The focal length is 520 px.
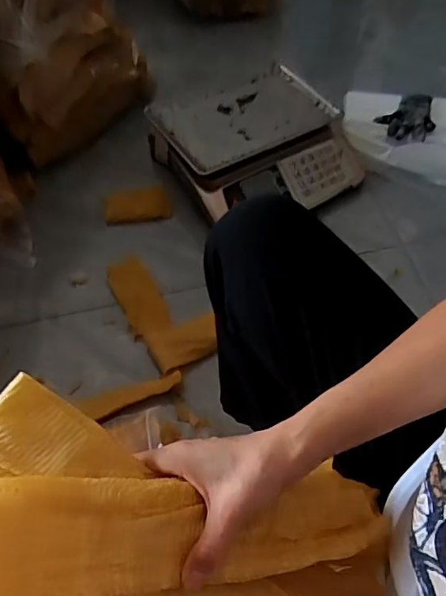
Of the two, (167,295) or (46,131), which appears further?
(46,131)

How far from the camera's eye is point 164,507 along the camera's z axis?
1.091 feet

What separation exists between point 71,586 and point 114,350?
2.043ft

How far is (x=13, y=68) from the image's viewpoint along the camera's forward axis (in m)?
1.036

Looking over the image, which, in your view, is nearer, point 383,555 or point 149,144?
point 383,555

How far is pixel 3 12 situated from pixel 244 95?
0.452 metres

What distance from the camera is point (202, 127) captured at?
1.057 meters

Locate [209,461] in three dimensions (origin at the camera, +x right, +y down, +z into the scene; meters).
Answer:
(-0.009, 0.114, 0.350)

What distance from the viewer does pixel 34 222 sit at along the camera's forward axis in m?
1.065

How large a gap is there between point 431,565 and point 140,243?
0.845 metres

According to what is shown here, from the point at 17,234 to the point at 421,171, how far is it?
811 mm

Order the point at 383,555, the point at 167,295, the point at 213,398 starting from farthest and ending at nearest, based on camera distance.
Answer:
the point at 167,295
the point at 213,398
the point at 383,555

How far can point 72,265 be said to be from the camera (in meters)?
0.998

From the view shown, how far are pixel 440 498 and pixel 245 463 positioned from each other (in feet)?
0.408

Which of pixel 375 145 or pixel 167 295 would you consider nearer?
pixel 167 295

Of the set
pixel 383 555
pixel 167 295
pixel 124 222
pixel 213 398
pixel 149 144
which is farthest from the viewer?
pixel 149 144

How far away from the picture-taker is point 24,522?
11.72 inches

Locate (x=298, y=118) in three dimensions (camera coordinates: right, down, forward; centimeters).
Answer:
(15.2, -34.4, 109.7)

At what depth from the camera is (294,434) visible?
0.352 metres

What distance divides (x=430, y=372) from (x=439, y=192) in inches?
31.70

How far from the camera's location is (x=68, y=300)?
95.0 cm

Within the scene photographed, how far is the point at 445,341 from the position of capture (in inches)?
14.59

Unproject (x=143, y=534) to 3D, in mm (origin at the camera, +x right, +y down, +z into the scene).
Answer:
(-52, 153, 320)
